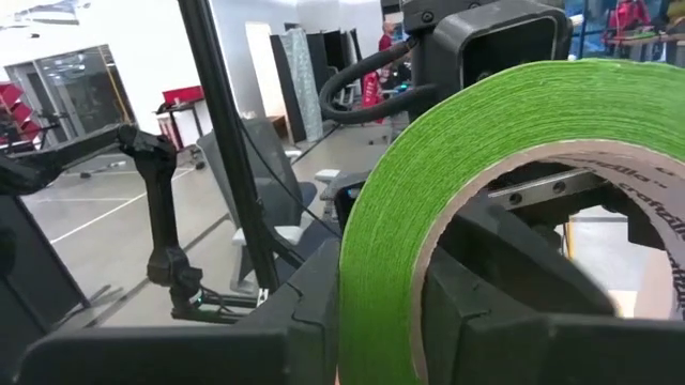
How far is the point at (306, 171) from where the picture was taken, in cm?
433.2 cm
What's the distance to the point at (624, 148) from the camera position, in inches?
3.2 in
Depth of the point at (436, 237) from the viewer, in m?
0.085 m
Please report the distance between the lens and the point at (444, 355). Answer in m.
0.071 m
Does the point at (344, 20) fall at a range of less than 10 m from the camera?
Yes
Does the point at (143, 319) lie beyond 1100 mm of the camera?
Yes
